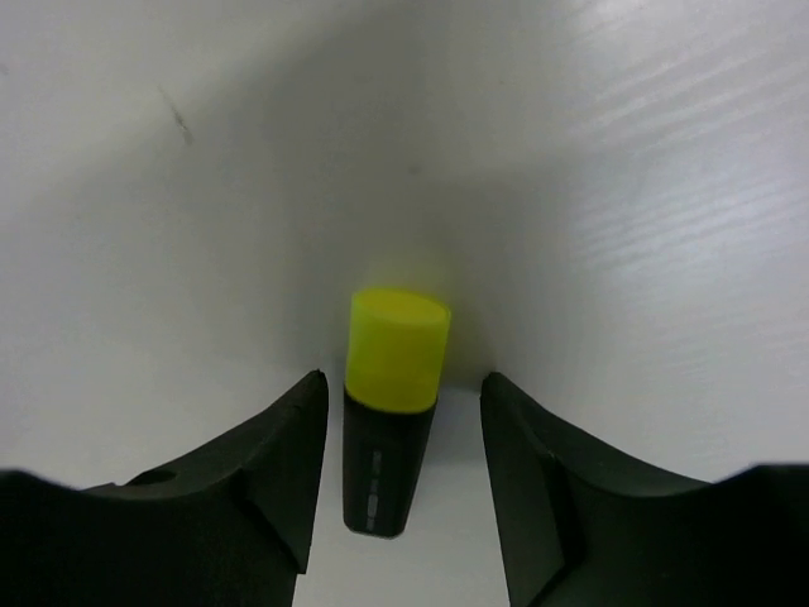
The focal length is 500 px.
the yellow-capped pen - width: 2.5 centimeters.
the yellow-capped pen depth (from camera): 12.7 centimeters.
